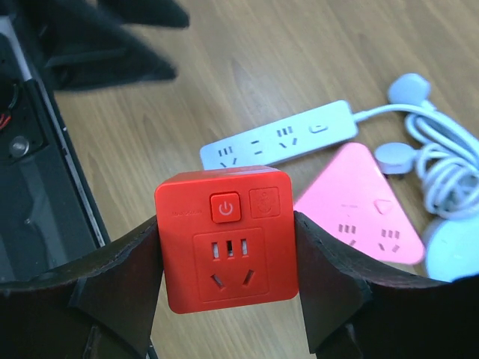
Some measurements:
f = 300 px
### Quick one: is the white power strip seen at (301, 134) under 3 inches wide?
yes

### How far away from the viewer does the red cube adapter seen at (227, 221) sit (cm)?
12.6 centimetres or so.

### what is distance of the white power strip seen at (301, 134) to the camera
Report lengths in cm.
Depth: 32.4 centimetres.

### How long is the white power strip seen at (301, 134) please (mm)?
I make the white power strip seen at (301, 134) about 172 millimetres.

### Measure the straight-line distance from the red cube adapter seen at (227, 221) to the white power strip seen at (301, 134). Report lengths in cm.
They're about 22.2 centimetres apart.

